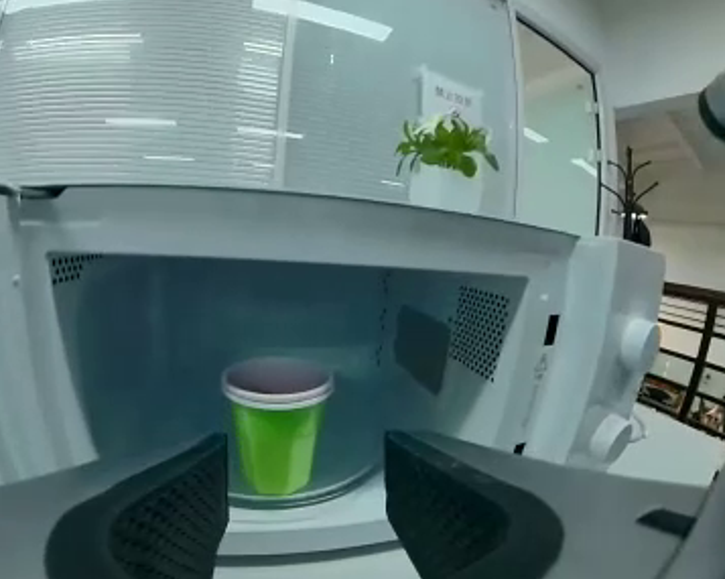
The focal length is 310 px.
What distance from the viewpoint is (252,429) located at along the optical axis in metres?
0.189

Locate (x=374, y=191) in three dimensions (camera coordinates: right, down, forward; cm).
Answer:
(5.1, -36.2, 111.9)

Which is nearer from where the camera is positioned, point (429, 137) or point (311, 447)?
point (311, 447)

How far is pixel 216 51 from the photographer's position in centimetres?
79.7

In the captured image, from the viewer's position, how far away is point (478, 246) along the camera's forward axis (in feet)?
0.608

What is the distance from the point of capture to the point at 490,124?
1.303 meters

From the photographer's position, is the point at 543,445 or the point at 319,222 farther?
the point at 543,445

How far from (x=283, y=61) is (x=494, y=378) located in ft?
3.757

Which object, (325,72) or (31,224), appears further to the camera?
(325,72)

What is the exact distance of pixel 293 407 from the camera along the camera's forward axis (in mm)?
188

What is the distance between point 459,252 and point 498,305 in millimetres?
70

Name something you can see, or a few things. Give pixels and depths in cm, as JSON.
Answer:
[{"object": "green cup", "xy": [275, 427], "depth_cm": 18.9}]

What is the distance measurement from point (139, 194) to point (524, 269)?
23.2 centimetres

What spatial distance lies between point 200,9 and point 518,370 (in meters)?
1.328

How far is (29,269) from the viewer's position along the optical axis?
0.310 ft

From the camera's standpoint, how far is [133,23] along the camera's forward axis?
650 mm

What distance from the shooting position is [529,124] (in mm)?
1462

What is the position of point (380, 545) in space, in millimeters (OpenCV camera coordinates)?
(24, 220, 223)
